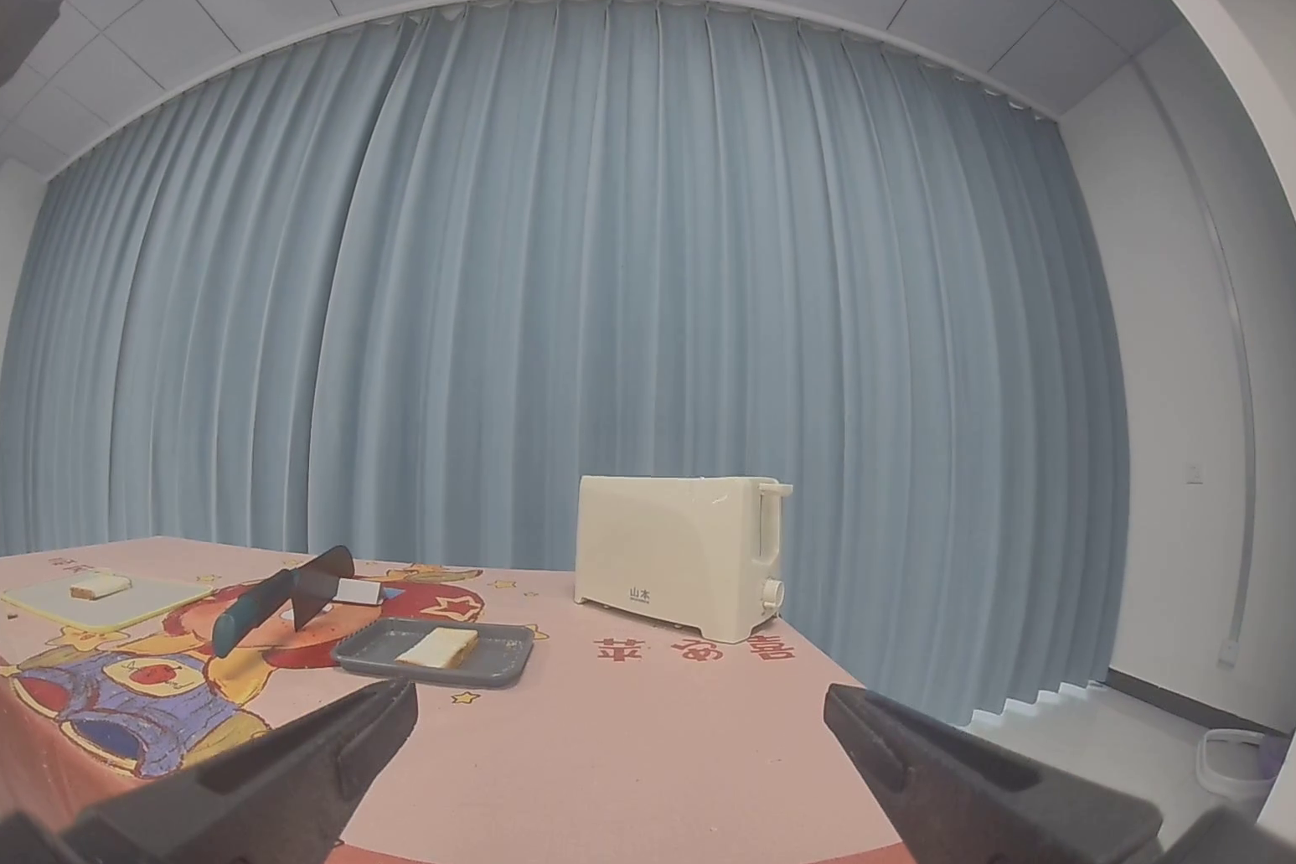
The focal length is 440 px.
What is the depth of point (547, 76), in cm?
121.9
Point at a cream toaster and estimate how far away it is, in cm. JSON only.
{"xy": [688, 553], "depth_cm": 43.0}
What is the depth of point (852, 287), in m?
1.243
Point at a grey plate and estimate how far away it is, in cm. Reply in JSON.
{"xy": [493, 664], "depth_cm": 32.9}
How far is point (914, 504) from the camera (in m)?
1.246
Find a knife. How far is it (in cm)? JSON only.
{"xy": [308, 589], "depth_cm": 37.7}
